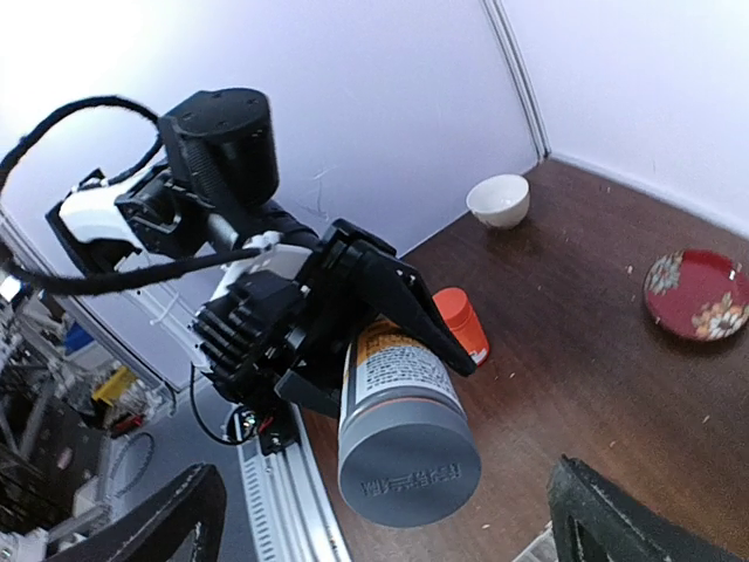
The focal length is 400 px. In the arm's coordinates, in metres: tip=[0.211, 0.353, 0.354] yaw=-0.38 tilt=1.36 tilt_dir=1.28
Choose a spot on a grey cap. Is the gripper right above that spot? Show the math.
Grey cap: pixel (410, 463)
Spot straight below the gripper: below the picture
Gap right in the picture ≈ -0.003 m
Gap up in the picture ≈ 0.020 m
Picture right, in the arm's axes = (cos(yaw), sin(yaw)) = (cos(-0.38), sin(-0.38)) = (0.929, -0.371)
Picture up, in the arm's axes = (-sin(yaw), cos(yaw)) = (0.371, 0.929)
Move = gap right × picture right + gap up × picture up = -0.003 × (0.929, -0.371) + 0.020 × (0.371, 0.929) = (0.005, 0.020) m
Goal = tip + move = (0.211, 0.353) + (0.005, 0.020) = (0.216, 0.373) m
Length of the move = √(0.005² + 0.020²) = 0.021 m
Lined up (within 0.02 m)? 0.021 ≥ 0.02, so no
